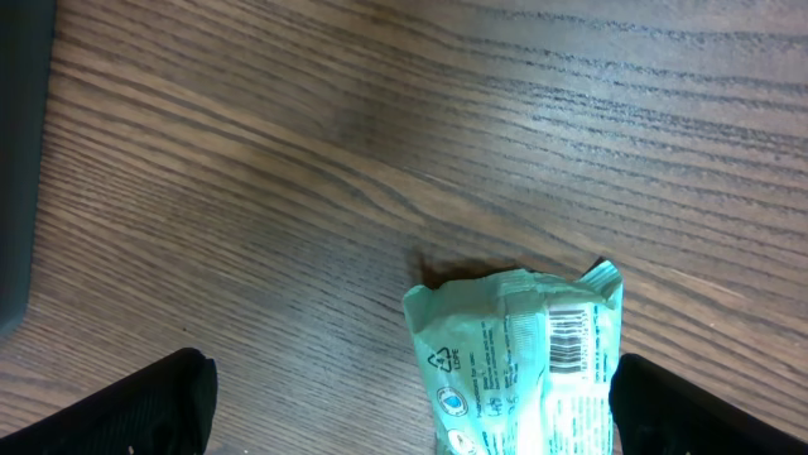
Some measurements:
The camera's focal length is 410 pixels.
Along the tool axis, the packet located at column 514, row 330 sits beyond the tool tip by 0.050 metres.
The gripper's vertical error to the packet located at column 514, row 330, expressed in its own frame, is 0.029 metres down.
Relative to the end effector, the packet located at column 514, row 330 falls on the right.
